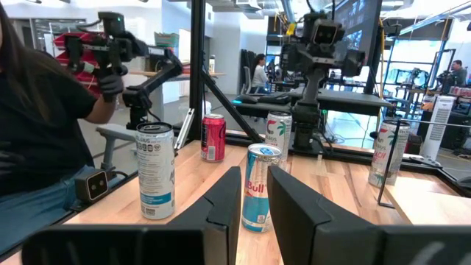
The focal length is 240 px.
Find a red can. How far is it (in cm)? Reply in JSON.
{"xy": [213, 129], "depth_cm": 60.0}
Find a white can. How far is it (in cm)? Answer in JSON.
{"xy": [277, 133], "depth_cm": 53.8}
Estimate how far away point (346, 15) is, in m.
1.185
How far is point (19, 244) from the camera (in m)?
0.321
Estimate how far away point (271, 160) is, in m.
0.347
